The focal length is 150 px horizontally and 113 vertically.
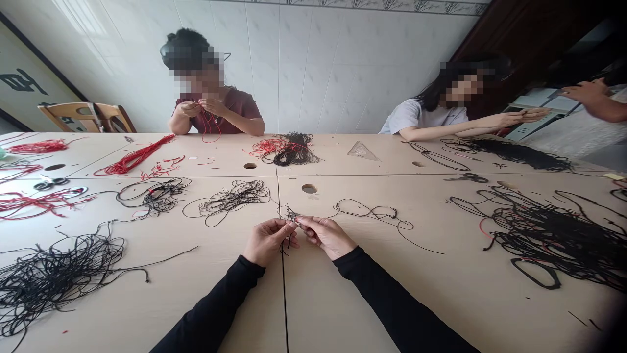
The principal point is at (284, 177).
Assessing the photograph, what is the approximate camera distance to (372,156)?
700 millimetres

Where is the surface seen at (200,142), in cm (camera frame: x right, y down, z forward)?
(-42.8, -23.5, 78.7)

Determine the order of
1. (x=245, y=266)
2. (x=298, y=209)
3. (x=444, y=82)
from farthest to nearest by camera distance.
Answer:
1. (x=444, y=82)
2. (x=298, y=209)
3. (x=245, y=266)

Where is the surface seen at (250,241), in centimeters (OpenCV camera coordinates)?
(-6.3, 15.8, 28.6)

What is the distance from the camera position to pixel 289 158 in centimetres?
66.0

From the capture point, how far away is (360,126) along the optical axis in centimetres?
187.7

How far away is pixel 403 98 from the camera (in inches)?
63.28

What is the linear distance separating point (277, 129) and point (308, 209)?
1.775 m

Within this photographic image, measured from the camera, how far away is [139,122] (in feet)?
5.700

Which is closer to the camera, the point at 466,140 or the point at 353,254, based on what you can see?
the point at 353,254

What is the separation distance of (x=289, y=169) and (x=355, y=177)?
24.3 centimetres

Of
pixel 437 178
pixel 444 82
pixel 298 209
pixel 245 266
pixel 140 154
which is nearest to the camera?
pixel 245 266

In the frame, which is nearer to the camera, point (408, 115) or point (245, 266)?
point (245, 266)

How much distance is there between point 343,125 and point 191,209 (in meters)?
1.939

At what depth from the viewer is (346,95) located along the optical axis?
1.579 metres

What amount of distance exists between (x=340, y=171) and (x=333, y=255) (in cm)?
39.5

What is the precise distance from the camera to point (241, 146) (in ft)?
2.488

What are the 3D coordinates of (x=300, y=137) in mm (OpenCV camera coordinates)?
(90, -301, 878)

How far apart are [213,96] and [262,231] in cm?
76.2

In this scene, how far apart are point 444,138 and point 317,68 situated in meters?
1.290

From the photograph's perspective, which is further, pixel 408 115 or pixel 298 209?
pixel 408 115

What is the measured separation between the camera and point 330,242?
273mm

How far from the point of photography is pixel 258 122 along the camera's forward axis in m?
0.855
